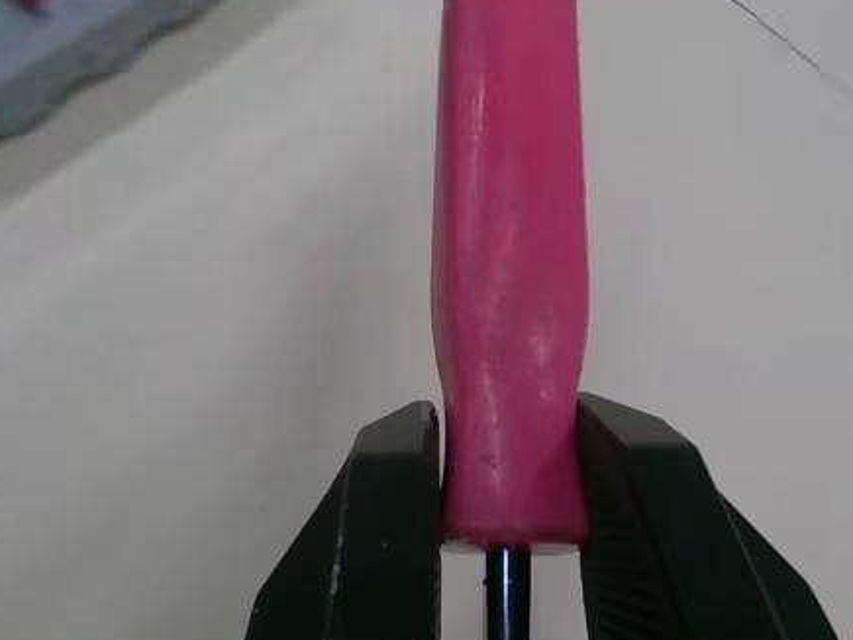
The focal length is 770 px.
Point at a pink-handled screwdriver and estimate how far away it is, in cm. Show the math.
Location: (506, 256)
Endpoints: (444, 389), (577, 389)
Apparent size = 577 − 444 = 133 px
True size ≈ 1.7 cm
Depth = focal length × true size / apparent size = 770 × 1.7 / 133 = 9.8 cm
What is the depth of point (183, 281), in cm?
17.1
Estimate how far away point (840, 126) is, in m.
0.243
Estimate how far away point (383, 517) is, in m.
0.069
